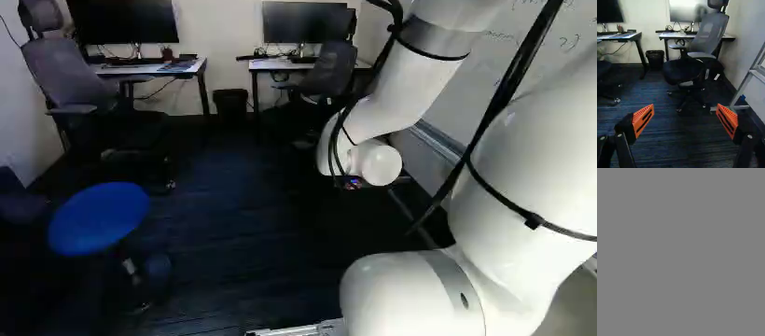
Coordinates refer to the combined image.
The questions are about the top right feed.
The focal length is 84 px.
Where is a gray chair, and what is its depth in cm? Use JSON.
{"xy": [707, 33], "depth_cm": 86.5}
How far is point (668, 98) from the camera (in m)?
1.350
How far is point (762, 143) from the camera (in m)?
0.097
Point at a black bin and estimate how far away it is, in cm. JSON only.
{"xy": [654, 59], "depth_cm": 183.0}
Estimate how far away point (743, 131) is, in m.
0.110
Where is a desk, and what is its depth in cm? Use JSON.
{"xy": [670, 35], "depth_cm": 136.4}
